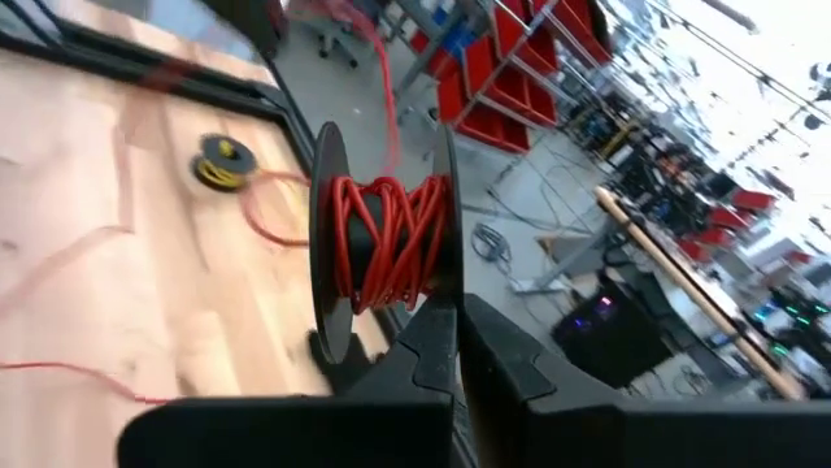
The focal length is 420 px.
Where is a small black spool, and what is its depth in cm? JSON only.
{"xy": [223, 164], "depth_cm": 48.6}
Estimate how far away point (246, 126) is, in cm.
61.8
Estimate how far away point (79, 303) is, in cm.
32.0
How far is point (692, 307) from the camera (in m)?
2.126
